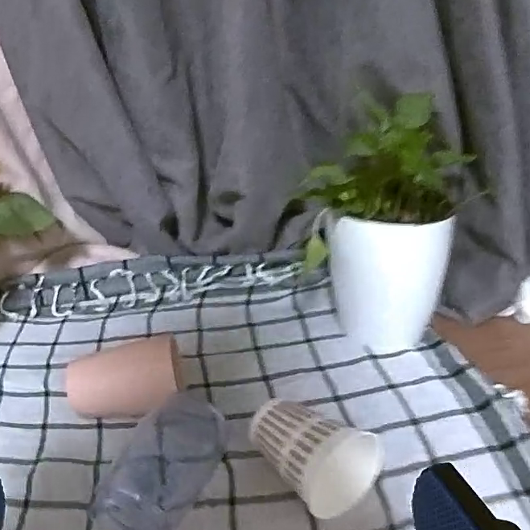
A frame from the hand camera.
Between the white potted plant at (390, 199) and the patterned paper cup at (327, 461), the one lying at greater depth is the white potted plant.
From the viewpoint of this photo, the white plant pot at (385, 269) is 464 mm away.
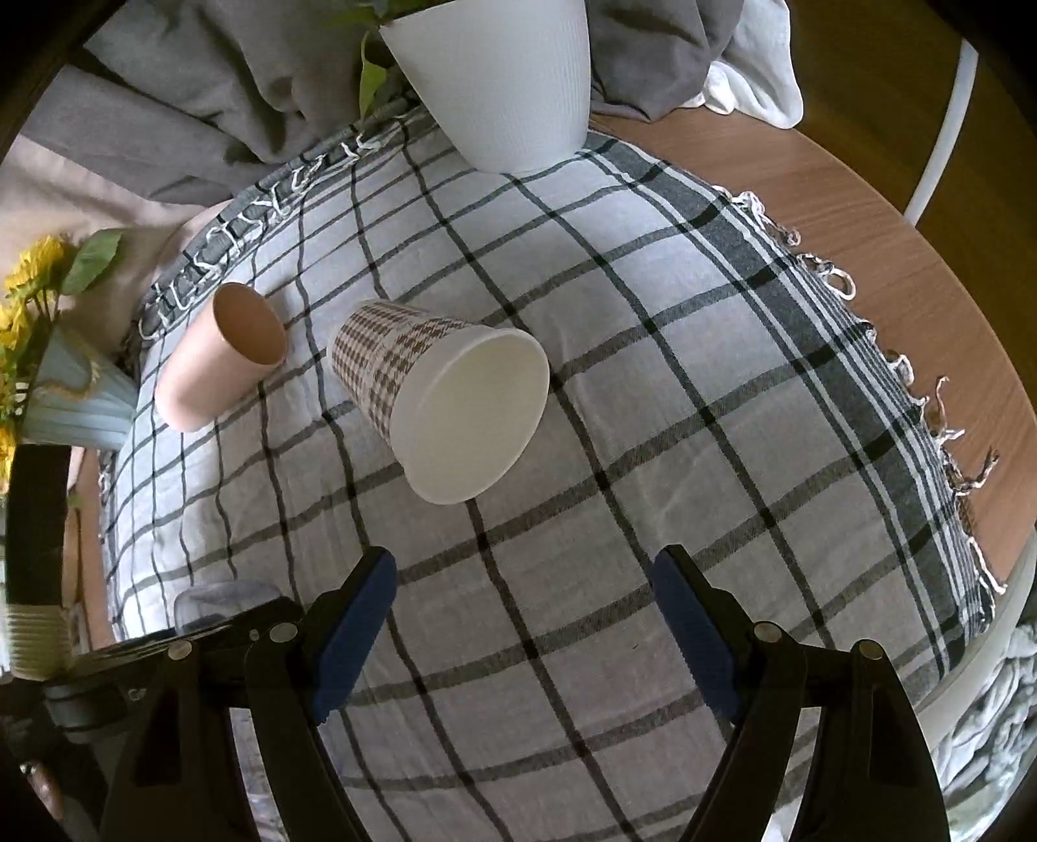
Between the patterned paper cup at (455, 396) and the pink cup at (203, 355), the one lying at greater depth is the pink cup.
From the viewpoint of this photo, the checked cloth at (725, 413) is 165 mm away.
